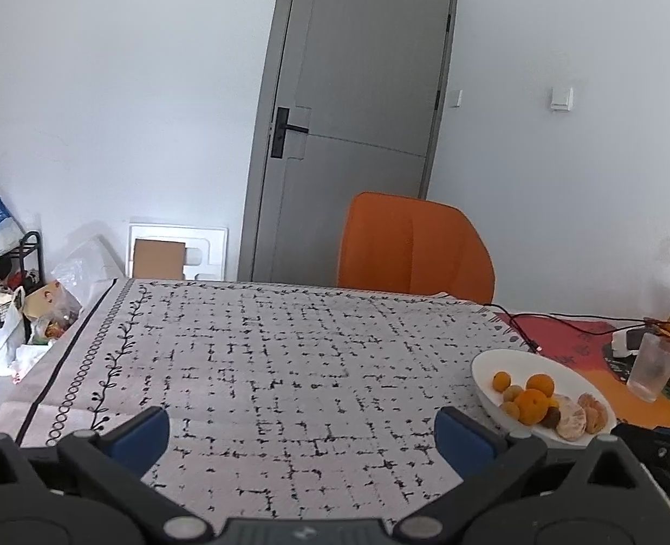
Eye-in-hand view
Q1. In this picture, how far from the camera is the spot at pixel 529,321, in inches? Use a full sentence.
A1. Measured from the camera, the spot at pixel 529,321 is 30.9 inches away.

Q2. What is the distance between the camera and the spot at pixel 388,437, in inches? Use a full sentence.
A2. The z-distance from the camera to the spot at pixel 388,437 is 14.3 inches.

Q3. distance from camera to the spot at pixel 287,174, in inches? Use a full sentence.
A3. The camera is separated from the spot at pixel 287,174 by 71.4 inches.

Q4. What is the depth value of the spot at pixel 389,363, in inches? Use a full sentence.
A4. The spot at pixel 389,363 lies at roughly 19.5 inches from the camera.

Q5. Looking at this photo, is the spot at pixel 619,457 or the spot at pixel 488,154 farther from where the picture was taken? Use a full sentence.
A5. Checking the spot at pixel 619,457 against the spot at pixel 488,154, the farther from the camera turns out to be the spot at pixel 488,154.

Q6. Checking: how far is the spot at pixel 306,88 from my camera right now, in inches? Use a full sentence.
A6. Relative to the camera, the spot at pixel 306,88 sits at a depth of 67.1 inches.

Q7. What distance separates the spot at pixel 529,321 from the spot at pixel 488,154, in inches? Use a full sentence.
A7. A straight line from the spot at pixel 529,321 to the spot at pixel 488,154 would be 38.6 inches long.

